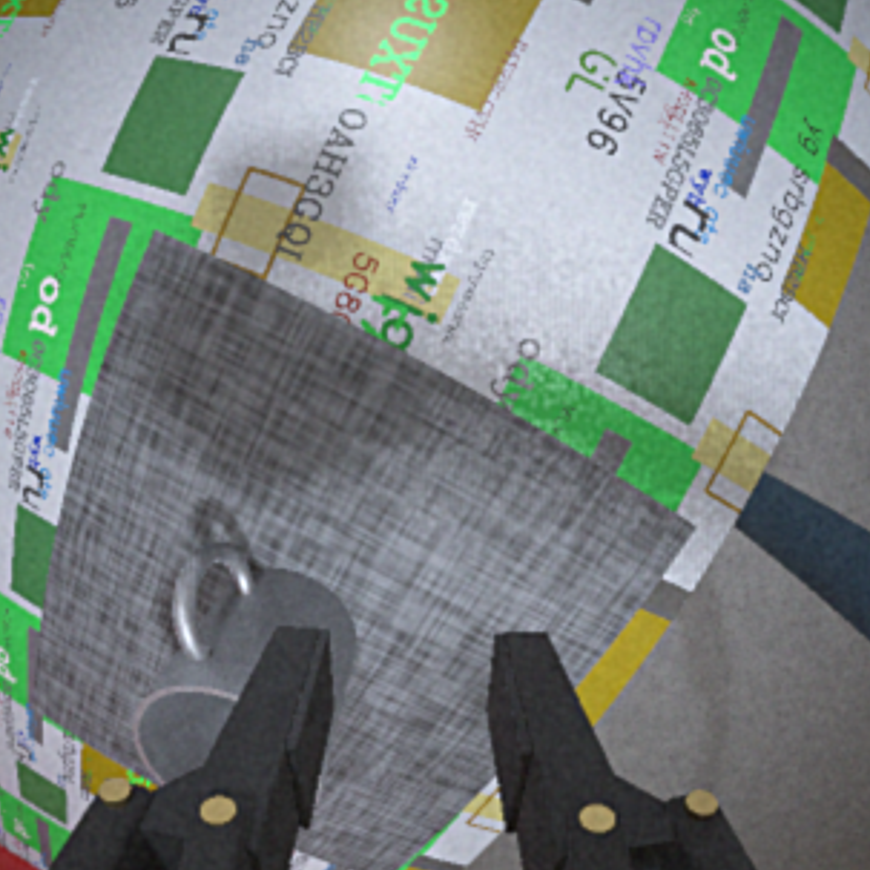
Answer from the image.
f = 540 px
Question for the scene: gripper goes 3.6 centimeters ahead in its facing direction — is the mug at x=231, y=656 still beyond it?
Yes
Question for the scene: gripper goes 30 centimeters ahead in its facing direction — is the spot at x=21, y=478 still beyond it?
No
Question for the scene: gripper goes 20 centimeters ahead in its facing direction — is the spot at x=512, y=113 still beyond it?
No
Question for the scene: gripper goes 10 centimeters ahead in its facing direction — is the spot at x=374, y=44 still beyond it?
Yes
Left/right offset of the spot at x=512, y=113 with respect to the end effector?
Right 4.6 centimeters
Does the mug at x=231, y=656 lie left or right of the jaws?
Left
